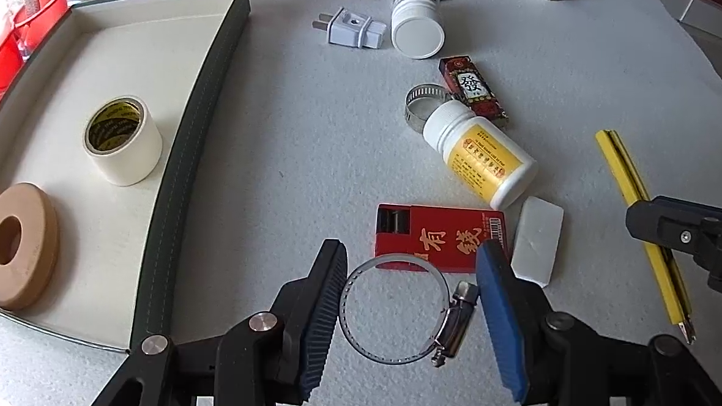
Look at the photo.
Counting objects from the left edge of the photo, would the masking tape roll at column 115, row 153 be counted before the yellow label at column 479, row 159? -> Yes
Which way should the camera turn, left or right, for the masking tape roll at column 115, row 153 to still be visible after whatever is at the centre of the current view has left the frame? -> Left
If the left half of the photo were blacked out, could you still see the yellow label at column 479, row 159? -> Yes
